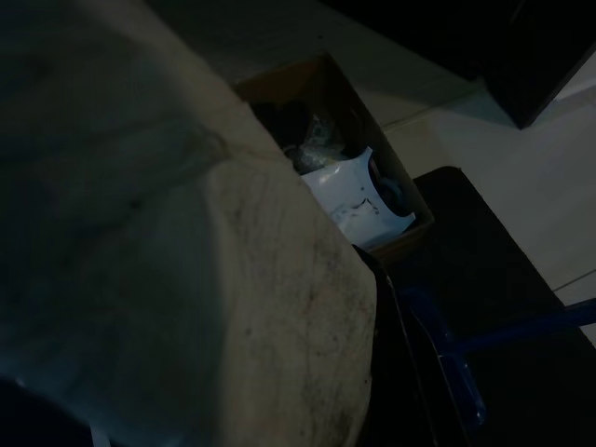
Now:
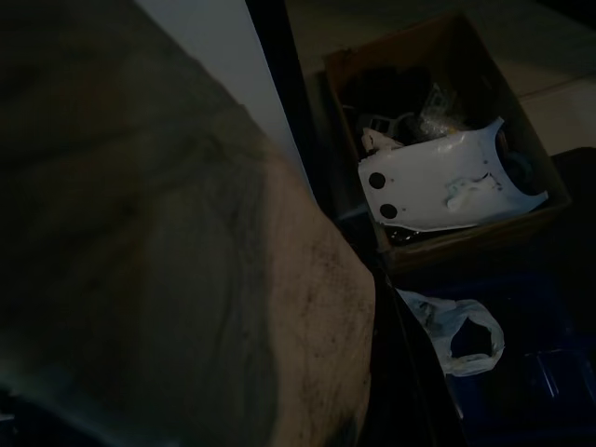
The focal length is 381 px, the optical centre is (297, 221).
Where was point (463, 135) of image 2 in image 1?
[339, 165]
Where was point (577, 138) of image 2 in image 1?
[440, 158]
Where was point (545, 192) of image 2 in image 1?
[412, 213]
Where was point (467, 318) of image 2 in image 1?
hidden
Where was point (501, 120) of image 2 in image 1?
[370, 149]
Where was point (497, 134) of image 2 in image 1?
[369, 162]
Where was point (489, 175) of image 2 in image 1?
[366, 201]
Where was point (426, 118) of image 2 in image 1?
[306, 151]
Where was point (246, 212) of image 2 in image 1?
moved
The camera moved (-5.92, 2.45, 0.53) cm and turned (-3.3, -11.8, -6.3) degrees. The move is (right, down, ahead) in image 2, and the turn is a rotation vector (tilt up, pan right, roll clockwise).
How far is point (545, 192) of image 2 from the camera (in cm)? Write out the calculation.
Match in image 1: (412, 213)
Lens distortion: small
With the camera's turn undone = (412, 213) rotated by (3.3, 11.8, 6.3) degrees = (506, 208)
Parallax in x = 506 - 545 = -39 px
Pixels from centre = 506 - 297 = 209 px
Depth = (focal length * move right - pixels from centre * move ahead) / parallax = (381 * (-5.92) - 209 * 0.53) / (-39) = (-2255.52 - 110.77) / (-39) = -2366.29 / (-39) = 60.7 cm
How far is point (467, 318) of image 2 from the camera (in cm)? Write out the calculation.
Match in image 1: hidden, so can't triangulate
Depth by eye: about 67.6 cm
